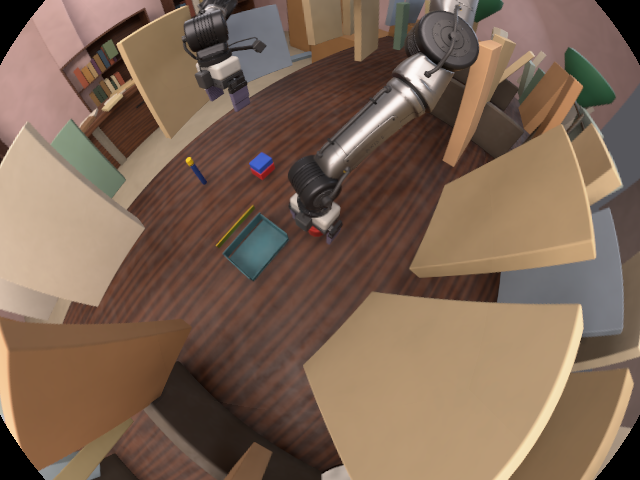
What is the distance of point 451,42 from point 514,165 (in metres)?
0.23

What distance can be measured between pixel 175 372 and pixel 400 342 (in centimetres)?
55.4

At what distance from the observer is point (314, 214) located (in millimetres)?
412

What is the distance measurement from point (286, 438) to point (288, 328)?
0.32 metres

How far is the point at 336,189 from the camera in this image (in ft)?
1.11

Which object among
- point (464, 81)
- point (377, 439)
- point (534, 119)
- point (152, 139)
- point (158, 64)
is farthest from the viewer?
point (152, 139)

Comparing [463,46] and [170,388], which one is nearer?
[463,46]

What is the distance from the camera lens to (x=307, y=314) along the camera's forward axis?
53.6 centimetres

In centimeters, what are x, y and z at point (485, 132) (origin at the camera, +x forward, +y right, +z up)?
(69.5, 73.0, 47.4)

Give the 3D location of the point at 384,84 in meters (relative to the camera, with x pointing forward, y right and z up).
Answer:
(0.908, 0.334, 0.806)

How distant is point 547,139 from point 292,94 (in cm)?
96.9

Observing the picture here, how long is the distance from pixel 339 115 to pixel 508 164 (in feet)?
2.26

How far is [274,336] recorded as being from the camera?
1.689 feet

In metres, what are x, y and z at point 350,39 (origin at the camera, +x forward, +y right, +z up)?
(1.615, 0.321, 2.107)

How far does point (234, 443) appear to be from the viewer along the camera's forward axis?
1.037ft

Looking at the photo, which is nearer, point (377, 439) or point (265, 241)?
point (377, 439)

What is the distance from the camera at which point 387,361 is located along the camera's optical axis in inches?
7.79

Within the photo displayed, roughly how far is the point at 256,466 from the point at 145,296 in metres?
0.59

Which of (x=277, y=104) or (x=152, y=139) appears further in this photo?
(x=152, y=139)

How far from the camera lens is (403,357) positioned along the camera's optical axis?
0.18 meters

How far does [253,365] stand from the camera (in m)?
0.49

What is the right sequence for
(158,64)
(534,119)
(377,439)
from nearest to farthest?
(377,439) → (158,64) → (534,119)

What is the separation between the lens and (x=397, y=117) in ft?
0.89
